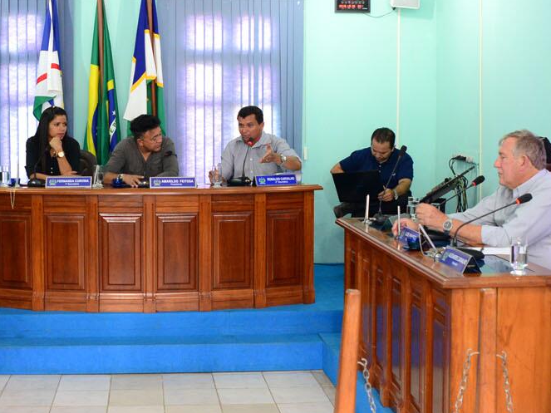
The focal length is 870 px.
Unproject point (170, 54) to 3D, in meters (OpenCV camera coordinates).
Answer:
(-0.96, -1.40, 7.95)

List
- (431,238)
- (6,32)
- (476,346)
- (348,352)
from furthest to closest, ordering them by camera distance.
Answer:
(6,32), (431,238), (476,346), (348,352)

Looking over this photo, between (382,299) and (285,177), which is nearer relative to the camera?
(382,299)

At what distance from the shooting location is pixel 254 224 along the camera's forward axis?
600 cm

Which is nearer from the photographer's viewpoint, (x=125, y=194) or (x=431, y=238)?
(x=431, y=238)

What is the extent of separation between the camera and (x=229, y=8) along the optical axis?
316 inches

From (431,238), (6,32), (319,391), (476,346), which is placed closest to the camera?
(476,346)

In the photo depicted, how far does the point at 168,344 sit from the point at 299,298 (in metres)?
1.14

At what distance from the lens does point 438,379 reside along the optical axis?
11.8 ft

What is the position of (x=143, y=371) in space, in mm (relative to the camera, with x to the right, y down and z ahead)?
(-838, 1044, 5463)

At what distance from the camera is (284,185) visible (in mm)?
5989

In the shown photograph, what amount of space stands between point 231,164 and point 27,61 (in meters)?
2.37

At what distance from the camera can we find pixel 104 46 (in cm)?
768

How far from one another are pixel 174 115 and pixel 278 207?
2.33 m

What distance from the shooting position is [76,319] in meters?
5.68

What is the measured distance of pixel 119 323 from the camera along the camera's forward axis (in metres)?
5.74

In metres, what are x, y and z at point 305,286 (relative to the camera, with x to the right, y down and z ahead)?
(0.20, 0.57, 6.24)

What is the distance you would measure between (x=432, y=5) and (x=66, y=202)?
4.34m

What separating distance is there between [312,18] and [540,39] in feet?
8.35

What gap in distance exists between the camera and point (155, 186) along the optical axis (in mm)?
5898

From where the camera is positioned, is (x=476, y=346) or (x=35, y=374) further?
(x=35, y=374)

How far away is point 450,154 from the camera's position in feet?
26.3

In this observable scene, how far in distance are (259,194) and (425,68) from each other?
125 inches
